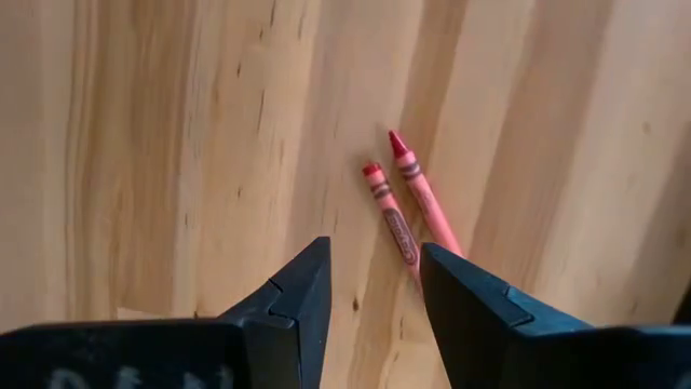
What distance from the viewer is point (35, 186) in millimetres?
185

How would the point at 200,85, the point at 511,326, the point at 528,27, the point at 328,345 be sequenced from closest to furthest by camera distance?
1. the point at 511,326
2. the point at 528,27
3. the point at 200,85
4. the point at 328,345

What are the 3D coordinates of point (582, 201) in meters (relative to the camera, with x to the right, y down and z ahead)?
(0.102, 0.003, 0.155)

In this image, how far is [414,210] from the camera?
0.166 metres

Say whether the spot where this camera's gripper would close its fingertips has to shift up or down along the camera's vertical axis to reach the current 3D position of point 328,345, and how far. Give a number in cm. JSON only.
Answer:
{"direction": "down", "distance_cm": 6.1}

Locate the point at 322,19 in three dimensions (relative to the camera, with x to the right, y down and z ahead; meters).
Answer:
(-0.013, -0.076, 0.152)

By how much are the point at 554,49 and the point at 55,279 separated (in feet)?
0.915

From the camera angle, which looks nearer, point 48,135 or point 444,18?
point 444,18

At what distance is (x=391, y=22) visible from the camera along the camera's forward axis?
149 millimetres

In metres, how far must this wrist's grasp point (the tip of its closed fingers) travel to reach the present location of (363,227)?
0.060

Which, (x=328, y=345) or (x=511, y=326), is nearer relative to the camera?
(x=511, y=326)

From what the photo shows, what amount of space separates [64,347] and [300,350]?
34 millimetres

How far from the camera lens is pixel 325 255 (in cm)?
9.1

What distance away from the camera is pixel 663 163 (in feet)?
0.485

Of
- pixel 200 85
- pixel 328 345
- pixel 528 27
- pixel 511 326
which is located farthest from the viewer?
pixel 328 345

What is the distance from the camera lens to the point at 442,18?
14.7 cm

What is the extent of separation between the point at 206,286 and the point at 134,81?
0.109m

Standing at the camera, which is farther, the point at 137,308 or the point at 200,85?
the point at 137,308

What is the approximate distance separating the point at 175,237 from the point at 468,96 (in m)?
0.159

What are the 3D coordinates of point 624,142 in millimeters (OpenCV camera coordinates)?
(116, -22, 148)

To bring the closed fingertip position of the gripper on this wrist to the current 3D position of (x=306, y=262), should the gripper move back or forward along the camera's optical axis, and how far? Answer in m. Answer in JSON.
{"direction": "back", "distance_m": 0.023}

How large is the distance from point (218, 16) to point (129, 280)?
0.146m

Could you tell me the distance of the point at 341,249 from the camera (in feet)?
0.567

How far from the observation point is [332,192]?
0.550 feet

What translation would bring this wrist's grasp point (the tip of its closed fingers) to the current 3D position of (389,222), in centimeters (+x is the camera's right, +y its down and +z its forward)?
(0.6, -0.6, 5.7)

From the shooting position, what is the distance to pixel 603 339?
4.2 cm

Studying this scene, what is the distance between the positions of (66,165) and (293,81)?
0.129 meters
